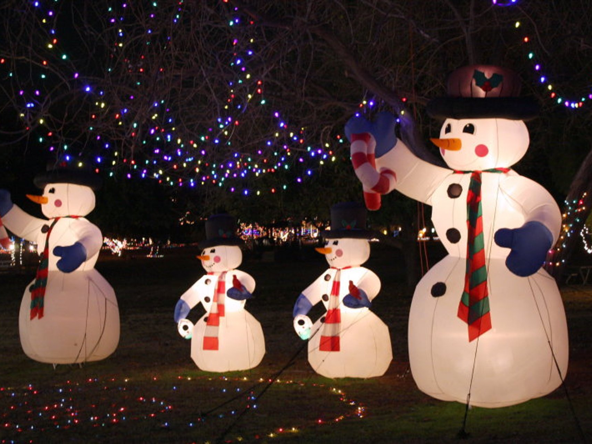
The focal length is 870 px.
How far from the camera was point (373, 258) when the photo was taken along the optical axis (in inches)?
1553

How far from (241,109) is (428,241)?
47045 millimetres

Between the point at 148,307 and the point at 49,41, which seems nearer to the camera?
the point at 49,41

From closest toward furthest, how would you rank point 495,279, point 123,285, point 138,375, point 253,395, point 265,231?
point 495,279 < point 253,395 < point 138,375 < point 123,285 < point 265,231

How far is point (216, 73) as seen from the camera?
346 inches

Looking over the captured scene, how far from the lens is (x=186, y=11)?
8971 millimetres

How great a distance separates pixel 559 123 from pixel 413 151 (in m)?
5.23

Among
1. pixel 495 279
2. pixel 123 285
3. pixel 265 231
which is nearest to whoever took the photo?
pixel 495 279

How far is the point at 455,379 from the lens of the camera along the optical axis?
6795 mm

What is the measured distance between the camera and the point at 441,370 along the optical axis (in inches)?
270

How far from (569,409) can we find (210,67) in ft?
15.4

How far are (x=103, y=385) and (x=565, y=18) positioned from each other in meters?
6.09

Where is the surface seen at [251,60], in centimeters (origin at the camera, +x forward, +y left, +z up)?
(879, 45, 164)

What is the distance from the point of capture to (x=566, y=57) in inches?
430

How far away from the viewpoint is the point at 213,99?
342 inches

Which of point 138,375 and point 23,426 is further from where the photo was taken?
point 138,375

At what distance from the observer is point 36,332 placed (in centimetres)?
977

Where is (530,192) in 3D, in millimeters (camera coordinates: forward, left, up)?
(6806, -1835, 234)

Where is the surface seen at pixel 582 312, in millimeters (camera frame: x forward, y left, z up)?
(15463, -5087, -1609)

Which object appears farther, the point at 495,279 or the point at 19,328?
the point at 19,328

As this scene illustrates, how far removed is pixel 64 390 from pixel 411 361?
3.61 m

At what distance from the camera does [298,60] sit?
858 centimetres

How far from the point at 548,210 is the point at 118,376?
5.17 metres
